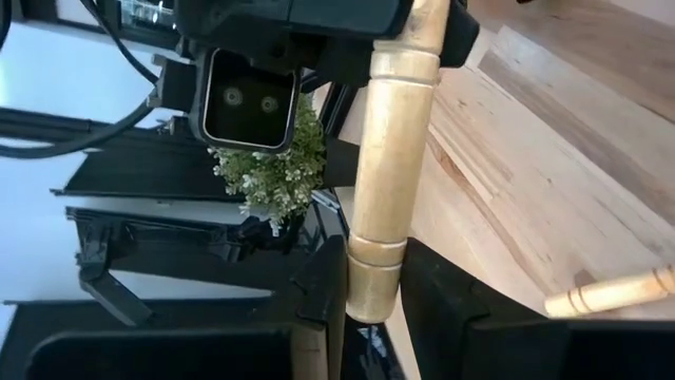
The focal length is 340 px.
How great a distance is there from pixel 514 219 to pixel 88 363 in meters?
0.315

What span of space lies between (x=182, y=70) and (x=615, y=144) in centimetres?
27.1

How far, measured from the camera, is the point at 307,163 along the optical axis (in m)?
0.433

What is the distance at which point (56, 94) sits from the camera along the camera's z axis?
2028 millimetres

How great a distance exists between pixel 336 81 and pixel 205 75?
5.8 centimetres

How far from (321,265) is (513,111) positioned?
29.0 centimetres

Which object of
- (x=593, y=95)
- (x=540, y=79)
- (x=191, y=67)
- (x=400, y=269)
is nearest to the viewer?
(x=400, y=269)

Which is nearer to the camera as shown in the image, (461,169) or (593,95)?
(593,95)

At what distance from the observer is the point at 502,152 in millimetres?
315

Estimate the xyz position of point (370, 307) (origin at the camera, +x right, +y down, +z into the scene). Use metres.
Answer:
(0.007, 0.032, 0.092)

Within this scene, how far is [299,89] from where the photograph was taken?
6.78 inches

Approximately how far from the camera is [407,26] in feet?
0.247

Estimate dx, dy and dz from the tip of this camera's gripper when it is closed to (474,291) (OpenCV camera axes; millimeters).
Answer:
(16, 2, -41)

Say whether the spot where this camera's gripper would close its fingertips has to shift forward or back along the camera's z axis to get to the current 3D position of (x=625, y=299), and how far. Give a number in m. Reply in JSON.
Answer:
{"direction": "forward", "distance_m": 0.093}

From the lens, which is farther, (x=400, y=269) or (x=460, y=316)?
(x=400, y=269)

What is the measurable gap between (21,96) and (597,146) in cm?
271.9

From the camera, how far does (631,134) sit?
225mm

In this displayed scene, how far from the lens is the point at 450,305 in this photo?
6.5cm

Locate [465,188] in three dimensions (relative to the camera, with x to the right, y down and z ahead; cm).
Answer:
(12.5, -0.1, 35.2)

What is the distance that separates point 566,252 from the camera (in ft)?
0.834

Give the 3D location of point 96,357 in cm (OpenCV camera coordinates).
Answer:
(-2.6, 1.7, 3.5)

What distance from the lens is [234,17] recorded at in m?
0.112

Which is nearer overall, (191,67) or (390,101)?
(390,101)

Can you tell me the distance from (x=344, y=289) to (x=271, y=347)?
0.053m

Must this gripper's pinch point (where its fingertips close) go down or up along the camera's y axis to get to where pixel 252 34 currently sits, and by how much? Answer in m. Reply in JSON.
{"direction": "up", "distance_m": 0.075}

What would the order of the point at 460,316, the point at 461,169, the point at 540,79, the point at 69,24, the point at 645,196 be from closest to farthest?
the point at 460,316, the point at 645,196, the point at 540,79, the point at 461,169, the point at 69,24

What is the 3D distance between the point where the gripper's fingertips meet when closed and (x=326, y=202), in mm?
518
